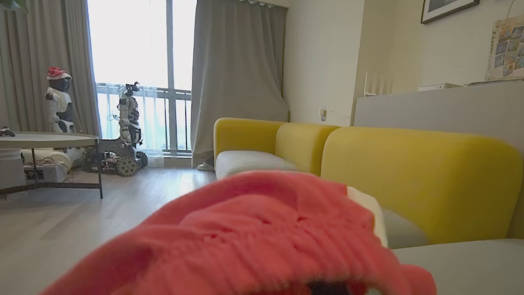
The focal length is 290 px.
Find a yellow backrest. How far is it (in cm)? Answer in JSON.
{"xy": [441, 176], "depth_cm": 95.4}
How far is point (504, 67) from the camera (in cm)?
116.8
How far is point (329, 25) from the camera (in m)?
2.53
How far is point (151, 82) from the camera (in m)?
3.48
